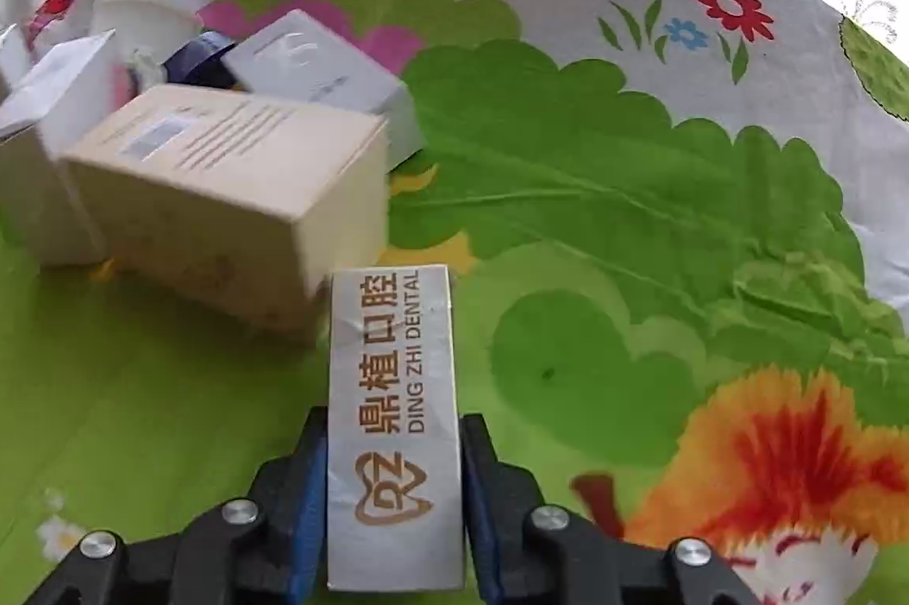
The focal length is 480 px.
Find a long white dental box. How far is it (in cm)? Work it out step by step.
Pixel: (394, 422)
Edges: (327, 430), (459, 428)
Size in the image = sqrt((459 - 327)^2 + (430 - 428)^2) = 132 px
Physical size ≈ 3.0 cm
Distance = focal length * physical size / size in the image = 480 * 3.0 / 132 = 10.9 cm
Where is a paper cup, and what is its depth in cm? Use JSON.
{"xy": [141, 25], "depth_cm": 20.6}
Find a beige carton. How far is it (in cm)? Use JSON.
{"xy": [235, 202], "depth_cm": 10.9}
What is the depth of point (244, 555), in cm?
7.1
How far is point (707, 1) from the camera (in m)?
0.170
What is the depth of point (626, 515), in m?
0.116
